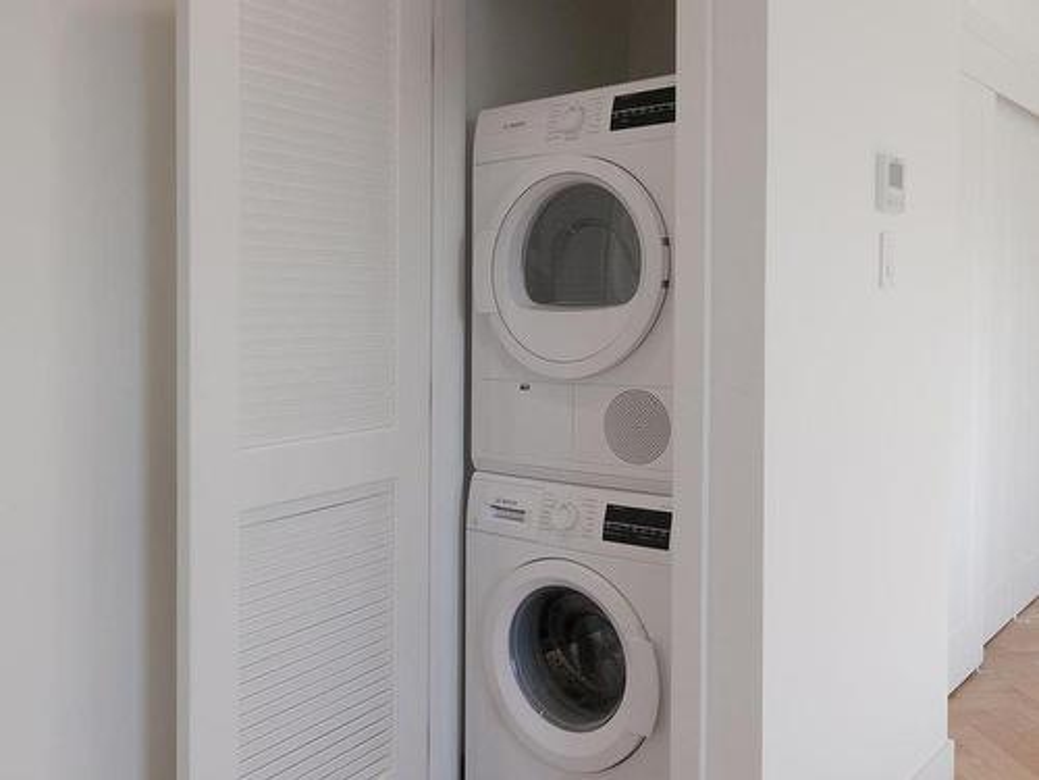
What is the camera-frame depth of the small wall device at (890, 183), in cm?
196.1
